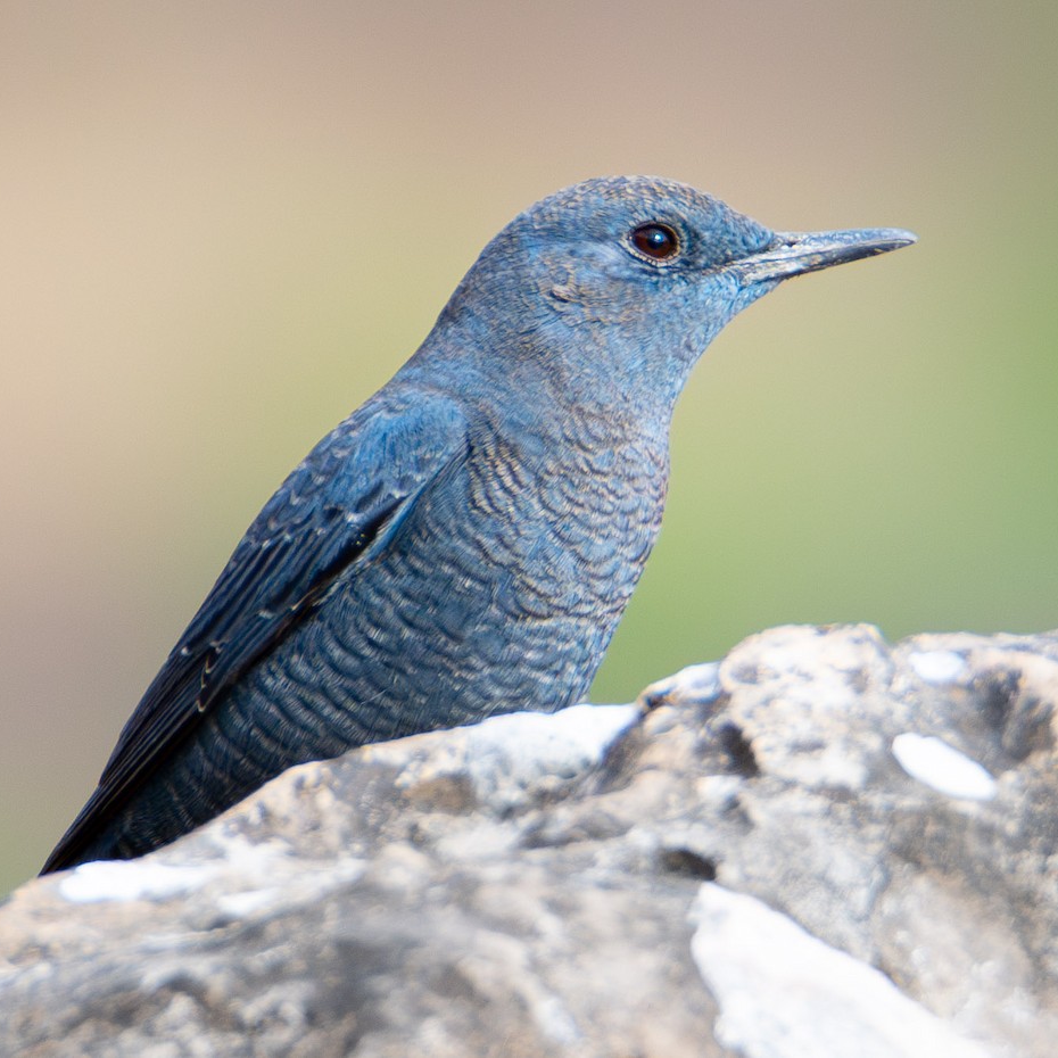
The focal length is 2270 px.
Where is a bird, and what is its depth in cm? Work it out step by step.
Location: (457, 511)
Edges: (41, 873), (744, 217)
Size in the image = √((744 - 41)² + (873 - 217)²) = 962 px
True size ≈ 16.0 cm
Distance = focal length · true size / size in the image = 2270 · 16.0 / 962 = 37.8 cm
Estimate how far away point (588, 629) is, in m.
0.370
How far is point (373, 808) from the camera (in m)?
0.287
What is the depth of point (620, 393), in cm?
38.1
